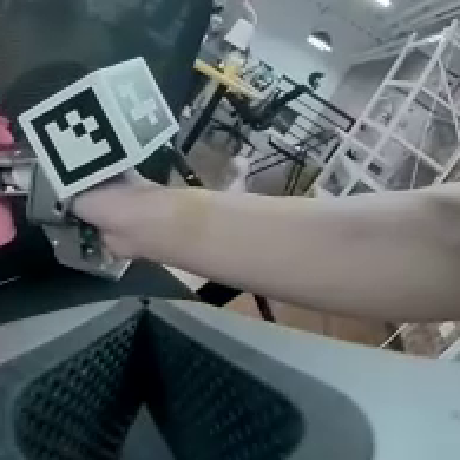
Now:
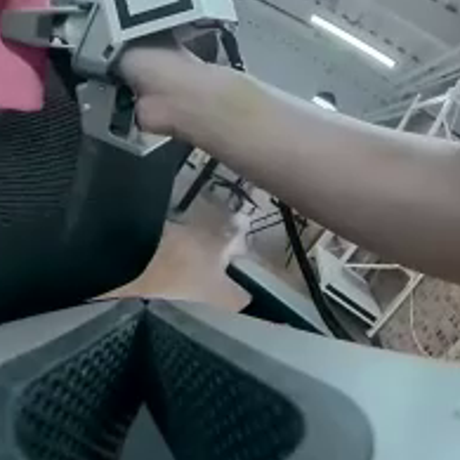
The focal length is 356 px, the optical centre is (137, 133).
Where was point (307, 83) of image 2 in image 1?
[301, 26]
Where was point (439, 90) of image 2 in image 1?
[435, 29]
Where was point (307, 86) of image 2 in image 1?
[302, 26]
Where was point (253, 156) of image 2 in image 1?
moved
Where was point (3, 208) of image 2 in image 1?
hidden
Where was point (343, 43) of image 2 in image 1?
out of view
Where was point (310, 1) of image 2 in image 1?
out of view
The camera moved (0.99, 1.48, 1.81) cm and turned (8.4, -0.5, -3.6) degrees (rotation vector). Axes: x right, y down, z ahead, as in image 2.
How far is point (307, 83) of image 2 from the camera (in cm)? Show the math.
Same point in image 1: (301, 26)
Lens distortion: too large to triangulate
Depth by eye ≈ 461.9 cm
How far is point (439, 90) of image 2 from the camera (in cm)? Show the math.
Same point in image 1: (435, 29)
Lens distortion: too large to triangulate
Depth by eye ≈ 355.7 cm
